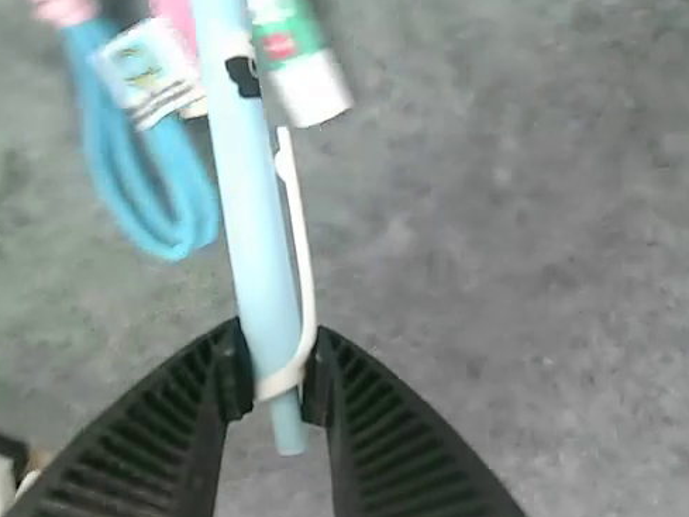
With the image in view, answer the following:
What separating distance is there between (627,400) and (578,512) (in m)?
0.060

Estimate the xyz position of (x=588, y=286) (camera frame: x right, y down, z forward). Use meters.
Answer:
(0.103, 0.012, 0.273)

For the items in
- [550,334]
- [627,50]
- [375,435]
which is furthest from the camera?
[550,334]

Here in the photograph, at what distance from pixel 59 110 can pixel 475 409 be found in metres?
0.207

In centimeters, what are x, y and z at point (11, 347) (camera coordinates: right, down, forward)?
(-12.9, 3.5, 24.5)

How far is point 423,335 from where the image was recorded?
0.880 feet

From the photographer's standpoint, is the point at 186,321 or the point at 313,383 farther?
the point at 186,321

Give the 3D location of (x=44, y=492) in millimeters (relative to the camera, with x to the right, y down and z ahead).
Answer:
(-39, 30, 82)

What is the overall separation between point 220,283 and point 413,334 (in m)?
0.083

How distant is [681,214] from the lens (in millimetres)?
269

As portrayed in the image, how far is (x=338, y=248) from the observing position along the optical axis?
0.824 ft

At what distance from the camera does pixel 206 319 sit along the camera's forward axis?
25.2 cm

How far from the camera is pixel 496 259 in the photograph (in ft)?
0.862

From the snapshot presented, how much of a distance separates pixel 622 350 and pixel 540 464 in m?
0.064

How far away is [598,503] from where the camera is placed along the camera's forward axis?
308 mm

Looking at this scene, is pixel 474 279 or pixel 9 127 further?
pixel 474 279

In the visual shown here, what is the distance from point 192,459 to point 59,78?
17.5 centimetres

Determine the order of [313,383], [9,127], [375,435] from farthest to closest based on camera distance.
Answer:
[9,127] → [313,383] → [375,435]

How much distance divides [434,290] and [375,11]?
0.364ft

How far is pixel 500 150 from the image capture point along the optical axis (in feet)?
0.817

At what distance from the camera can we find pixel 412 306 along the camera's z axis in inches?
10.37

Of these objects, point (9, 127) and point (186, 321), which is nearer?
point (9, 127)

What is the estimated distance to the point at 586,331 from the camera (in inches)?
11.00
